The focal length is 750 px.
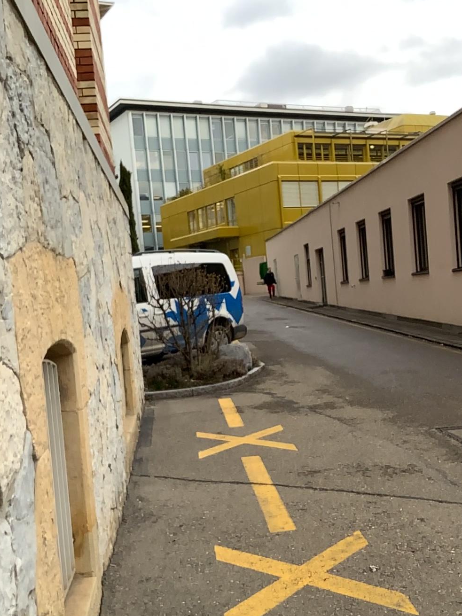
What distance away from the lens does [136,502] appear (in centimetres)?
476

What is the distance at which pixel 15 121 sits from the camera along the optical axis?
2.31 m

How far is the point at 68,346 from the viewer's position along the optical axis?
3.15 meters

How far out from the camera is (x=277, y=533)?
4083 millimetres

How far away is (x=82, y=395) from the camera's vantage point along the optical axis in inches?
131

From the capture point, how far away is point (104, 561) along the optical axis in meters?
3.74

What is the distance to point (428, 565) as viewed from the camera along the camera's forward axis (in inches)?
138

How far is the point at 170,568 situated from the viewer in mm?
3672

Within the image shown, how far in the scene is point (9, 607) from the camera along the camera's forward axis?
5.64ft

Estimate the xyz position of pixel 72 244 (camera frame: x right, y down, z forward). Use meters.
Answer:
(-0.72, -0.29, 3.49)

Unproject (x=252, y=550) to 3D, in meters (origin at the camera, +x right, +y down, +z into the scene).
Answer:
(0.11, 1.25, 3.85)
